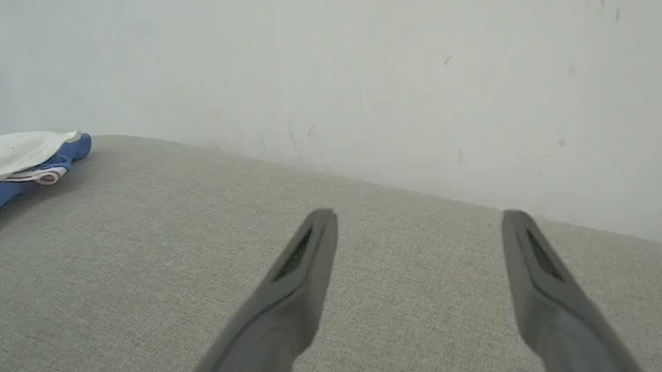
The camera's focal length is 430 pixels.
pixel [74, 350] distance to camera: 30.3 centimetres.
camera-to-pixel [503, 32] distance: 46.6 centimetres.
camera range gap pixel [352, 95] over pixel [165, 222]: 17.5 centimetres.
camera-to-pixel [54, 353] distance: 30.3 centimetres.
pixel [592, 358] observed depth: 6.2 centimetres.
viewer distance to pixel [137, 140]: 68.2 centimetres.
pixel [74, 350]–pixel [137, 140] distance: 42.9 centimetres.
3D distance between pixel [592, 358] and pixel [165, 222]: 41.2 centimetres.
